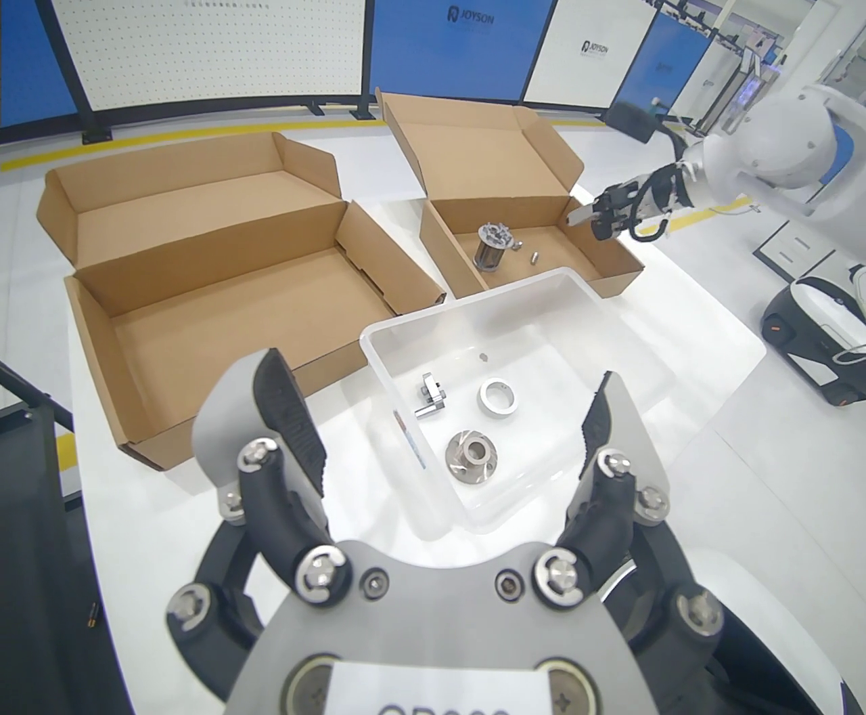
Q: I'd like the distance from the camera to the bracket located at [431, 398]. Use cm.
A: 36.9 cm
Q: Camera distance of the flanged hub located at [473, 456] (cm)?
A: 34.8 cm
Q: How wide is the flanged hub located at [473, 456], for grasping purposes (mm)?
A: 58 mm
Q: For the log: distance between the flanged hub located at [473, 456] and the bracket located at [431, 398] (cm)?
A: 7.8 cm
